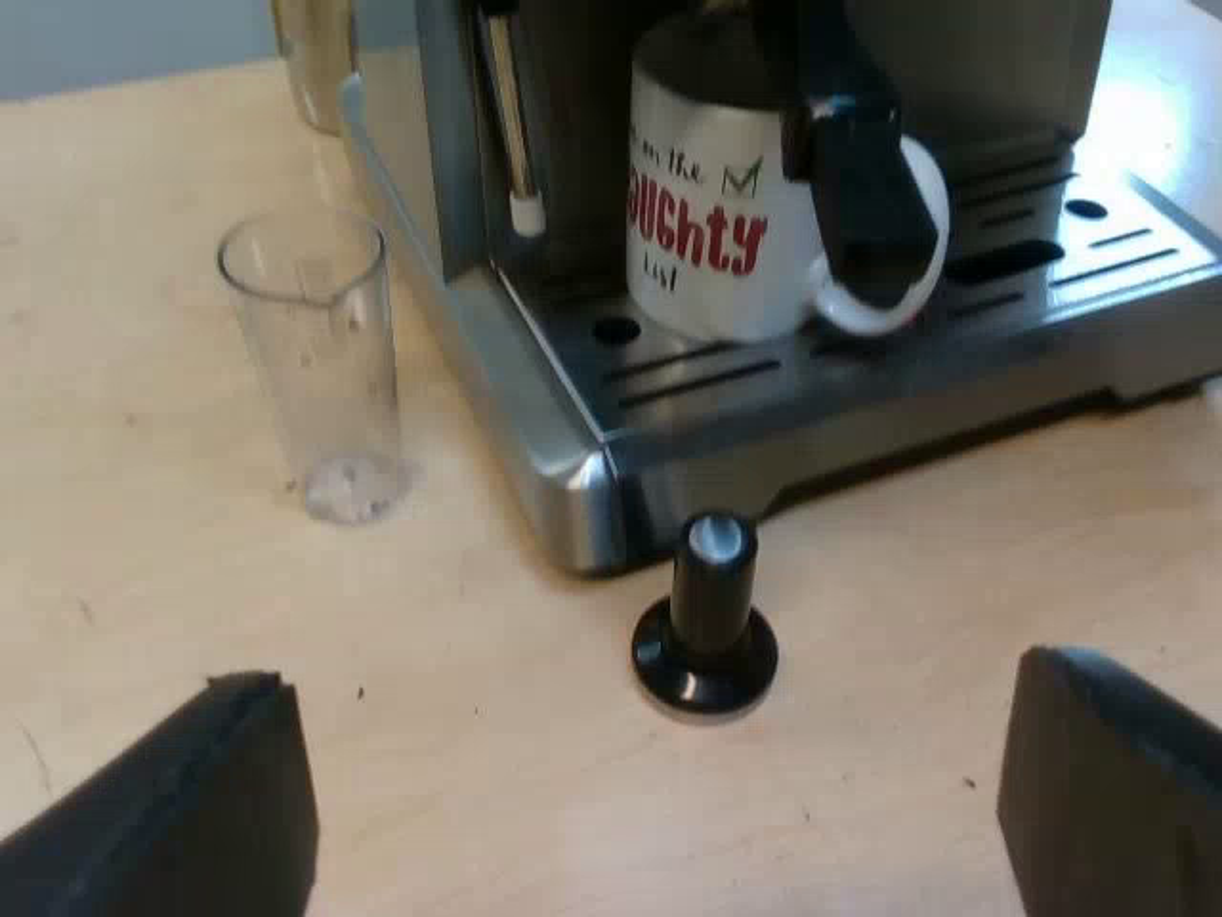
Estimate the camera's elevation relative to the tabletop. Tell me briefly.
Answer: The lens's height over the tabletop is 13.0in.
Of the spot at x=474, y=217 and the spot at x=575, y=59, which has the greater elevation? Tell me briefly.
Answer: The one that's higher is the spot at x=575, y=59.
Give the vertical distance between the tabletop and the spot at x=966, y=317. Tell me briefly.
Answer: Measured up from the tabletop, the spot at x=966, y=317 is at 2.2in.
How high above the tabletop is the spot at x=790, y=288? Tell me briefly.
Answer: The spot at x=790, y=288 is 3.2in above the tabletop.
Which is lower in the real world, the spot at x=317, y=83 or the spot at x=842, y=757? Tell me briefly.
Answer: The one that's lower is the spot at x=842, y=757.
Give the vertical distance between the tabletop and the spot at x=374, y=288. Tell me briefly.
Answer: Measured up from the tabletop, the spot at x=374, y=288 is at 4.0in.
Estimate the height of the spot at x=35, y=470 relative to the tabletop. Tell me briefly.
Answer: Measured up from the tabletop, the spot at x=35, y=470 is at 0.0in.
